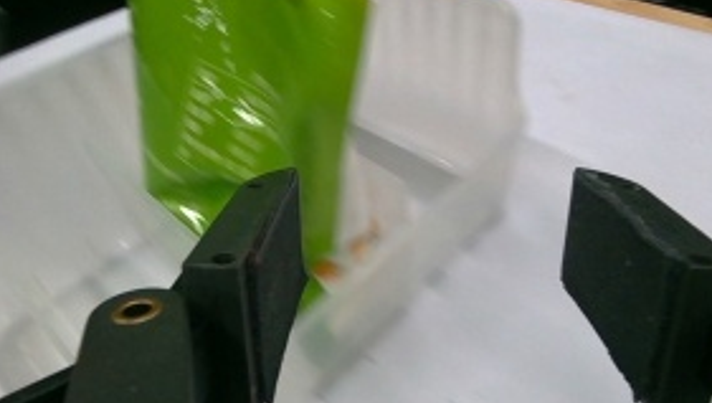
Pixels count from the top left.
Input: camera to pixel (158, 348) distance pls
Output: 6.3cm
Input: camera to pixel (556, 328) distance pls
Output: 21.0cm
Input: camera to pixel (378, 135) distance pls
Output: 30.9cm
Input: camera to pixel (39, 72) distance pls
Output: 21.2cm
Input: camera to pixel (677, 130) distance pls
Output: 28.6cm
